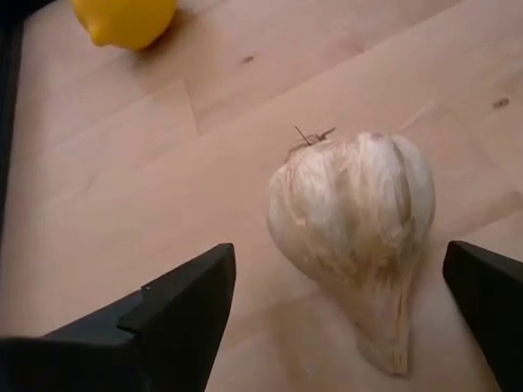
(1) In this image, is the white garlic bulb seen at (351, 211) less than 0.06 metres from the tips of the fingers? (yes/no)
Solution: yes
